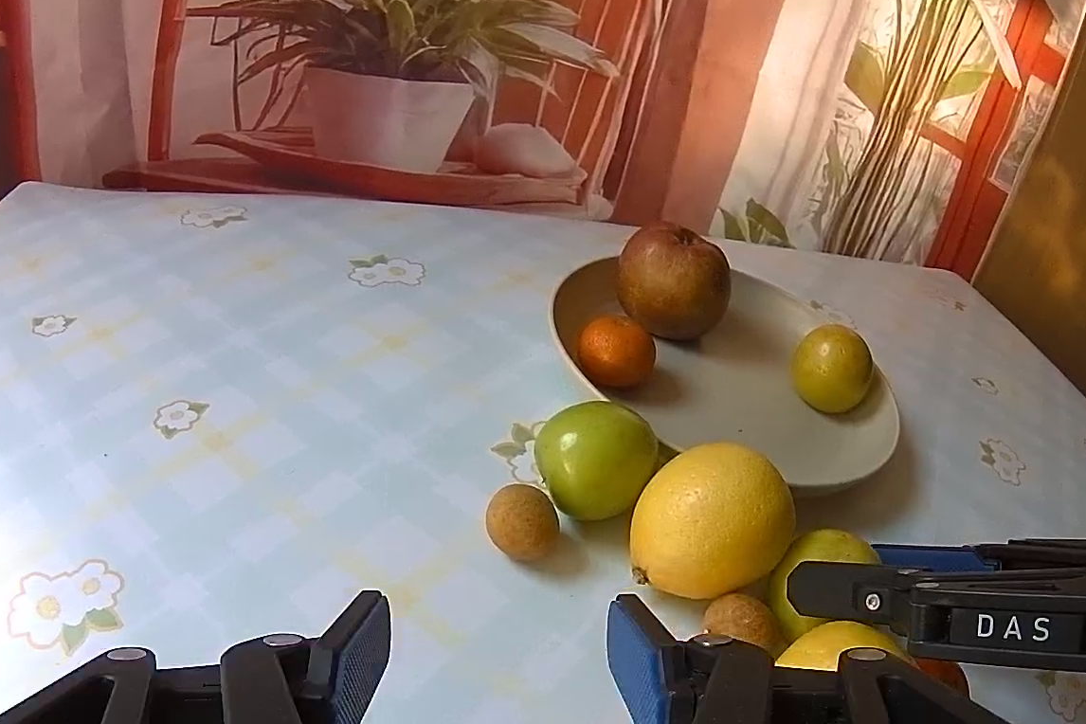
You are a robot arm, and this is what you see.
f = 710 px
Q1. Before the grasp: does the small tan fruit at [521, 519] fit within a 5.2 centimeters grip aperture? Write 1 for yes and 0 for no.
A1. 1

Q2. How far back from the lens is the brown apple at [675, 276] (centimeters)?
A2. About 35.5 centimeters from the camera.

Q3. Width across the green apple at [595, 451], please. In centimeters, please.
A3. About 4.6 centimeters.

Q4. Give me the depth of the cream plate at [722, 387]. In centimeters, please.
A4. That's 36.2 centimeters.

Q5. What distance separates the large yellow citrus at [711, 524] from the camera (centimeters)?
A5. That's 23.2 centimeters.

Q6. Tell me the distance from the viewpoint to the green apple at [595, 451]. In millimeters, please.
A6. It's 258 millimeters away.

